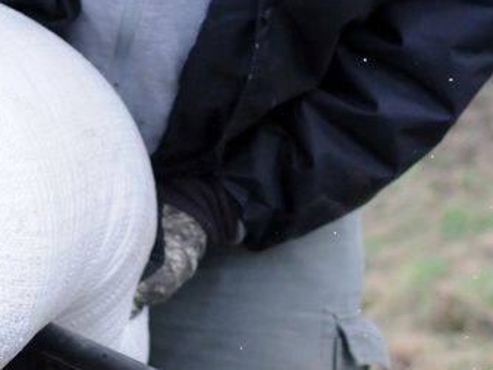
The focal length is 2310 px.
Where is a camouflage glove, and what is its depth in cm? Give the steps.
Pixel: (185, 235)
Edges: (137, 313), (216, 181)
Size in the image = sqrt((216 - 137)^2 + (313 - 181)^2) = 154 px
Physical size ≈ 14.1 cm
Distance from the camera = focal length * physical size / size in the image = 2310 * 14.1 / 154 = 211.5 cm
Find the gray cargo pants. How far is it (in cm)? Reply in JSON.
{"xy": [282, 336], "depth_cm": 225.9}
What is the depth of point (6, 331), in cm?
182.0
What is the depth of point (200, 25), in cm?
204.1
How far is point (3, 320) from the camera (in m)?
1.813
